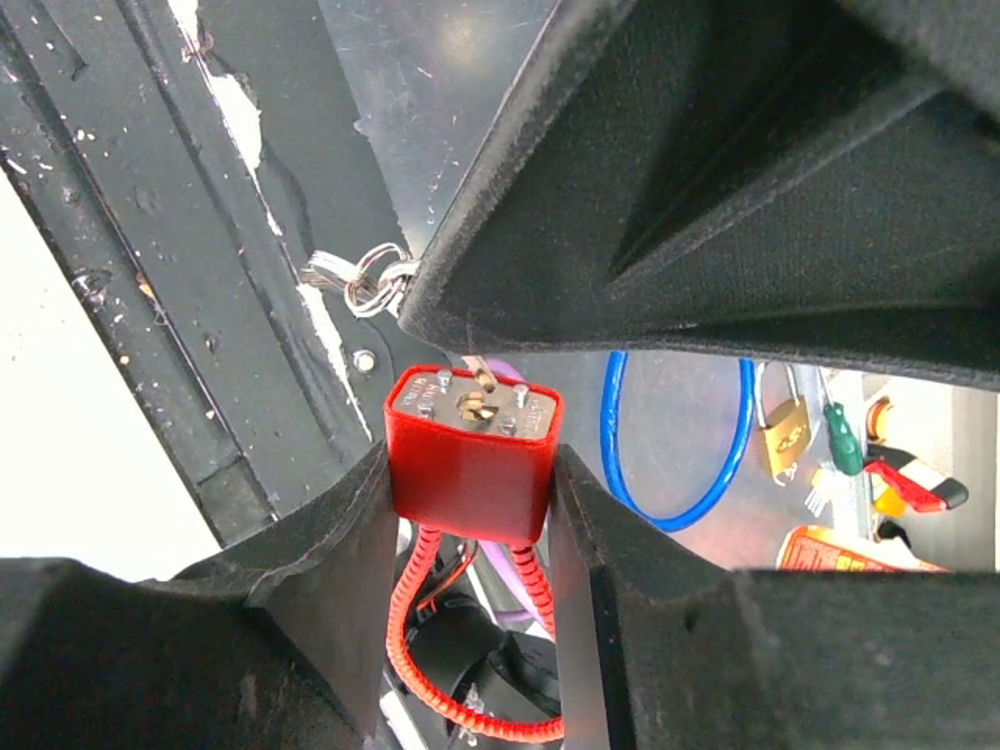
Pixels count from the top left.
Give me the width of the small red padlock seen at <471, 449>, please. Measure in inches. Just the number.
1.3
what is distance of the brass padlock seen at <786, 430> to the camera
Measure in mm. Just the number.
567
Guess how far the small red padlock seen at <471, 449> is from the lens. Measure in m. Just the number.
0.114
